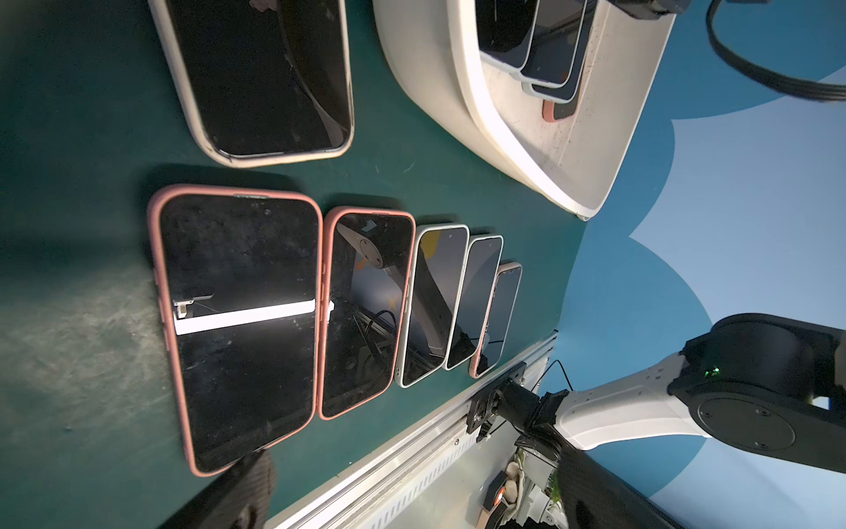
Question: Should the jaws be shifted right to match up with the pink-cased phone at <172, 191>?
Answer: no

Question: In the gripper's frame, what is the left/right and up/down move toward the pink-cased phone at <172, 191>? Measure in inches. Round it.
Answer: Go 4 inches to the left and 3 inches up.

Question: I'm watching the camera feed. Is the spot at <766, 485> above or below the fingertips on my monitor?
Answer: The spot at <766, 485> appears below the fingertips in the picture.

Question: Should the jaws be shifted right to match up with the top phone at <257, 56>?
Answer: no

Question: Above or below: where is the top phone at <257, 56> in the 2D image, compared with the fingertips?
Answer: The top phone at <257, 56> appears above the fingertips in the 2D image.

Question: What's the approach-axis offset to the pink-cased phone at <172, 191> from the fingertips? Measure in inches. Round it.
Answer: Around 2 inches to go.

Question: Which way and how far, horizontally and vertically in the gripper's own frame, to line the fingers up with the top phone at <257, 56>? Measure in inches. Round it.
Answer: Aligning the claw with the top phone at <257, 56> in the tool frame takes 3 inches to the left and 4 inches up.

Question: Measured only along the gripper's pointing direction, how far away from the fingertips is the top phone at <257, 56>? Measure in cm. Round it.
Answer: 9 centimeters.

